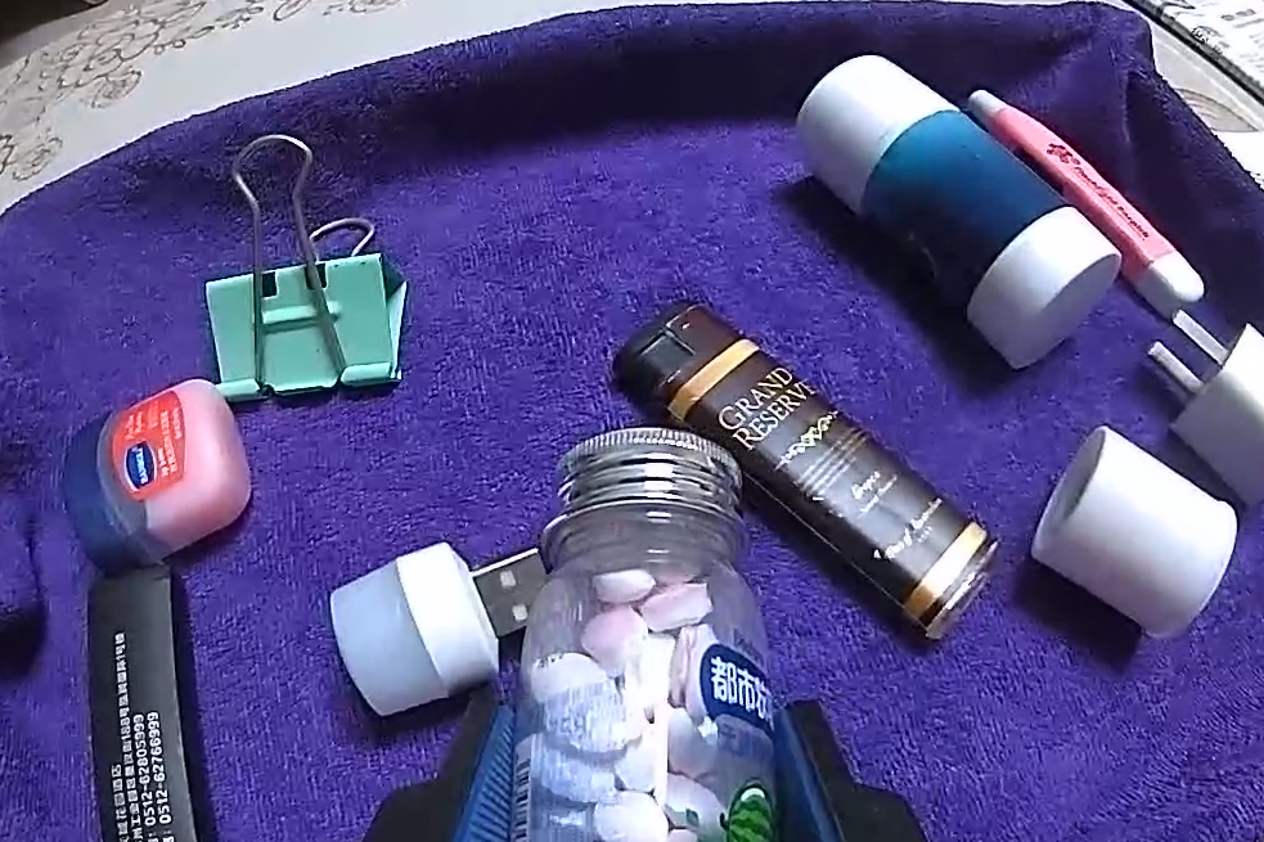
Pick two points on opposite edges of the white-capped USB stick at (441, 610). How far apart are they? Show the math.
Actual size ≈ 2.2 cm
Opposite edges: (420, 551), (470, 687)
Apparent size = √((470 − 420)² + (687 − 551)²) = 145 px
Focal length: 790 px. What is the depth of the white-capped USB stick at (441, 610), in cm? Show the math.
Distance = focal length × actual size / apparent size = 790 × 2.2 / 145 = 12.0 cm
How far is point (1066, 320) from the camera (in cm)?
14.8
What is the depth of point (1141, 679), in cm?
13.0
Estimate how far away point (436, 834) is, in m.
0.085
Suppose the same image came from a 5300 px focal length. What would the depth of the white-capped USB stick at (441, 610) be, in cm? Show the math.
Distance = focal length × actual size / apparent size = 5300 × 2.2 / 145 = 80.4 cm
